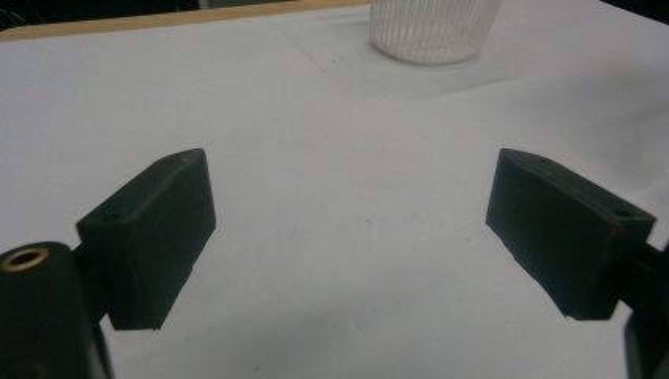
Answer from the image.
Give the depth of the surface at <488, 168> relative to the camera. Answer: 241 mm
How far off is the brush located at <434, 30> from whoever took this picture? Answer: 317 mm
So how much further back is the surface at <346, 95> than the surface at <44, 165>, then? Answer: 83 mm
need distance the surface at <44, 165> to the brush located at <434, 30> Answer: 321 mm
